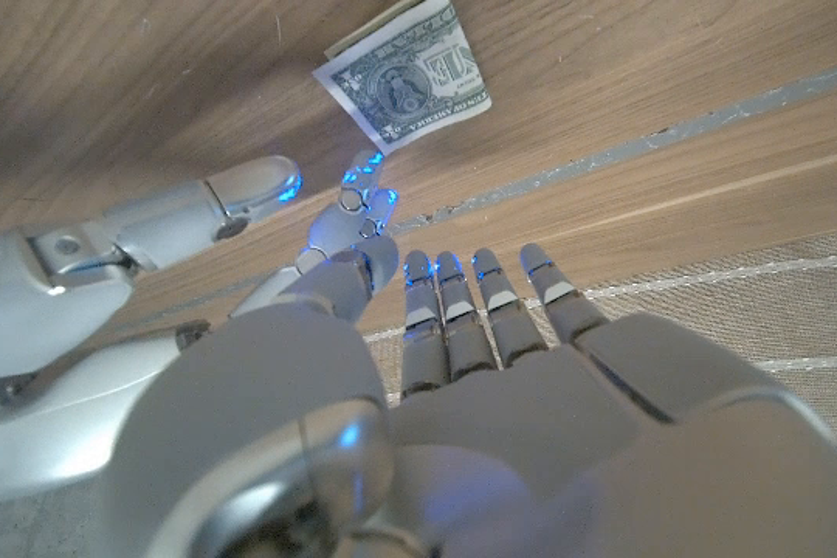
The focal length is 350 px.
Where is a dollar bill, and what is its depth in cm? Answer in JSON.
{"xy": [402, 79], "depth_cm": 19.3}
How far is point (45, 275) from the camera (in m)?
0.09
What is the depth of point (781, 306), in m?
0.41
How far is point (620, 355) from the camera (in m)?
0.07
